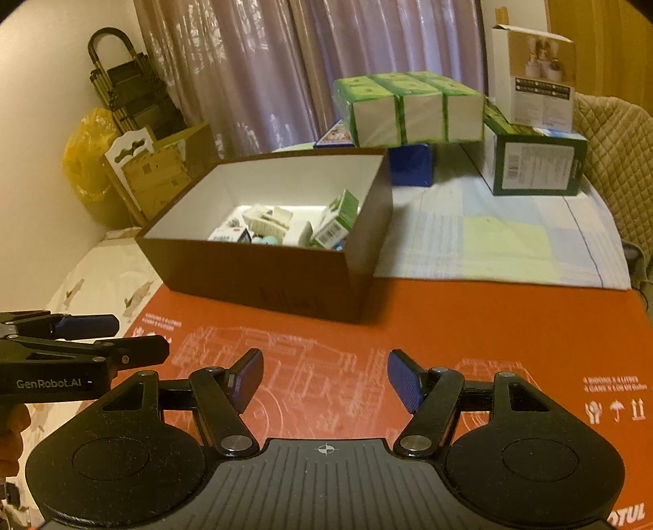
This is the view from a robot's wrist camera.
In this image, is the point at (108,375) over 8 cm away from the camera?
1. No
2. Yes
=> 2
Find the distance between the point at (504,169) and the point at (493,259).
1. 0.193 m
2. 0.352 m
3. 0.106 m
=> 1
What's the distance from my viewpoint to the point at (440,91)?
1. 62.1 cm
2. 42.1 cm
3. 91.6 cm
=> 2
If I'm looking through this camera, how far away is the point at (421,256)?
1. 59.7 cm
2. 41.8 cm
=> 2
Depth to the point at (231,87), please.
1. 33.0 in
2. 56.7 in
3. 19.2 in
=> 2
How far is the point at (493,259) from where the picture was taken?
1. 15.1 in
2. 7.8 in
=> 1
